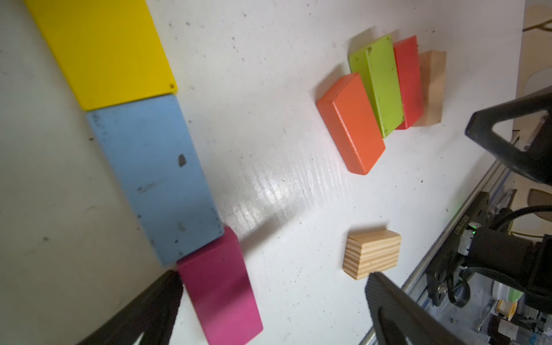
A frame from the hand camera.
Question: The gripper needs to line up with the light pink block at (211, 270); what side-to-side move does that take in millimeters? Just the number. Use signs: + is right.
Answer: -30

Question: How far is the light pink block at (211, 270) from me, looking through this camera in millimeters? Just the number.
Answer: 91

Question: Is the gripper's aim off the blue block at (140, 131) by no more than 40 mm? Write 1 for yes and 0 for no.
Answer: 0

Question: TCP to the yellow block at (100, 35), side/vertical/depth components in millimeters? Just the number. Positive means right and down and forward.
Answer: (-55, -97, 10)

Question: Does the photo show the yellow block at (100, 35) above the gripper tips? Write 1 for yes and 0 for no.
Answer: 1

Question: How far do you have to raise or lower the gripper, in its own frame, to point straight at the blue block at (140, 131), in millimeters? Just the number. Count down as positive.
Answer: -69

